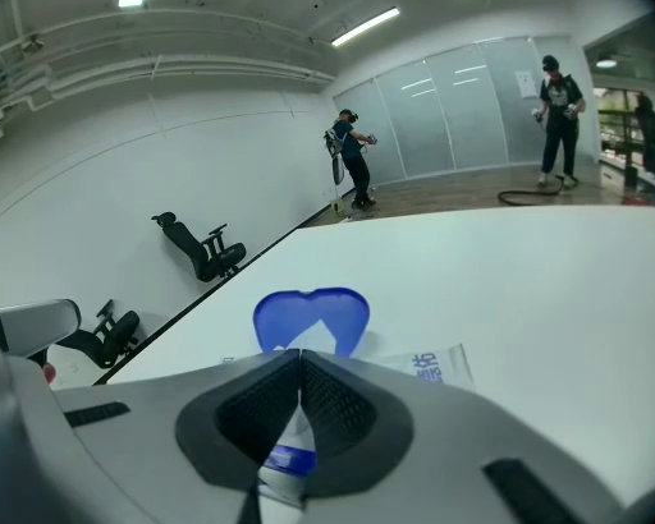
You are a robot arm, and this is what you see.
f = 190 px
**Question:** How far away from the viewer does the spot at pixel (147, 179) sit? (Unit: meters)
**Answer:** about 1.45 metres

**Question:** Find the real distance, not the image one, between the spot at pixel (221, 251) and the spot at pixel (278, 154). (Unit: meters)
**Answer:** about 1.91 metres

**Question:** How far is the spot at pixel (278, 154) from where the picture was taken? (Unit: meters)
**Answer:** about 2.79 metres

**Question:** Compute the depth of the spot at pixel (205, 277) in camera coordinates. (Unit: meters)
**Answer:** about 1.68 metres

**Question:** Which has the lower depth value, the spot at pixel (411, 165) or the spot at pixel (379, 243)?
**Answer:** the spot at pixel (379, 243)

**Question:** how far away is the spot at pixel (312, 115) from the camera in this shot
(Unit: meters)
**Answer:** about 3.37 metres

